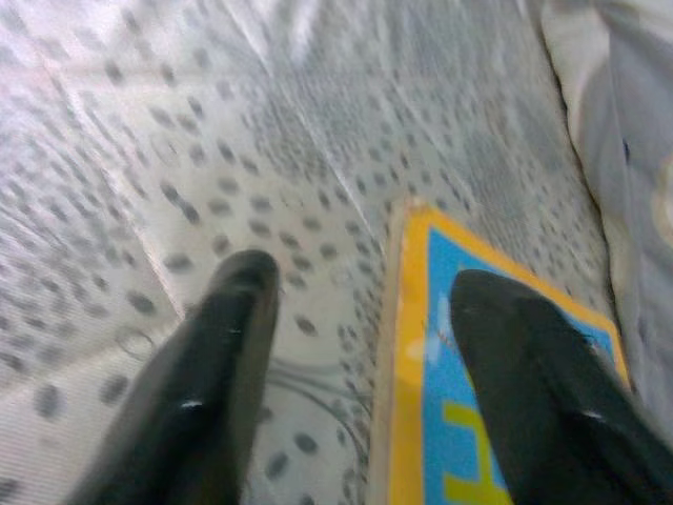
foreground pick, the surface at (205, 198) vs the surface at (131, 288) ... the surface at (131, 288)
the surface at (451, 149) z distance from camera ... 0.243m
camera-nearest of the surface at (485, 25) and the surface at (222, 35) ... the surface at (222, 35)
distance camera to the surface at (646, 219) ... 0.341m
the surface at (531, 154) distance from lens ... 0.301m
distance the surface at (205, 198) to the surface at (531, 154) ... 0.244m
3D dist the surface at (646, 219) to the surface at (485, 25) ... 0.207m
